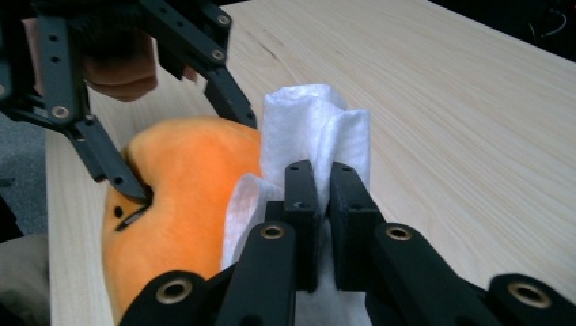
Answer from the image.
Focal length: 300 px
How far does the camera sit from the folded white wipe @ column 315, row 136?
11.1 centimetres
What's the straight distance from the orange plush pumpkin @ column 178, row 204 over to the spot at column 557, row 222?
27.0 centimetres
Is the spot at column 237, row 131 in excess of 8 centimetres from the lens?
Yes
Tell me how far into the scene the orange plush pumpkin @ column 178, row 204 sits, measured from the camera.
12.2 centimetres
